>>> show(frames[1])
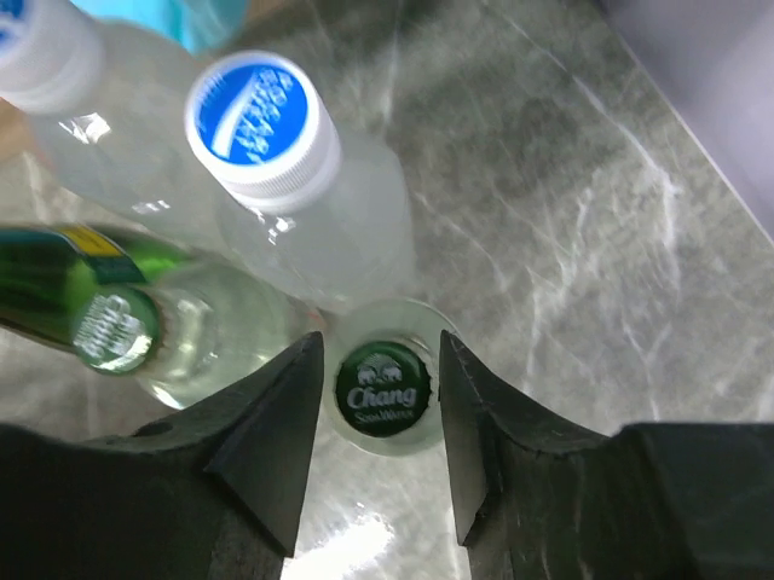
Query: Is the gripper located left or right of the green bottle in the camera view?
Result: right
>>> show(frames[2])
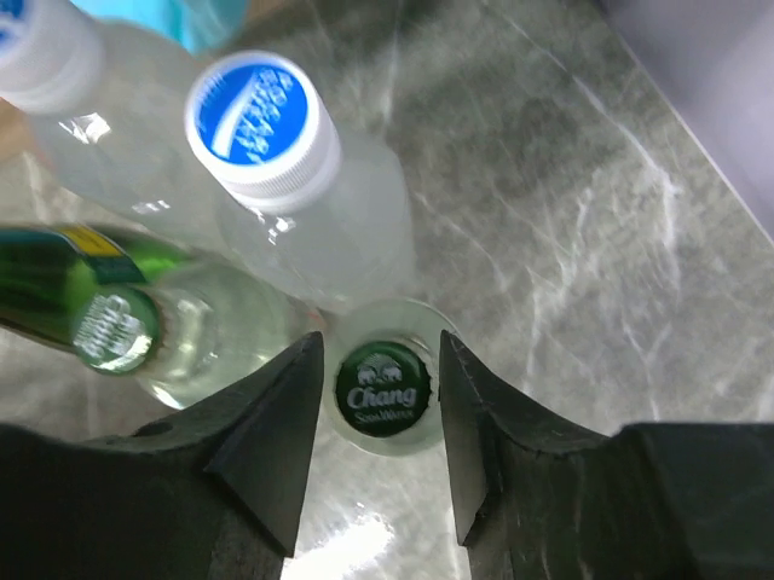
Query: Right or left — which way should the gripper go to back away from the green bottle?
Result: right
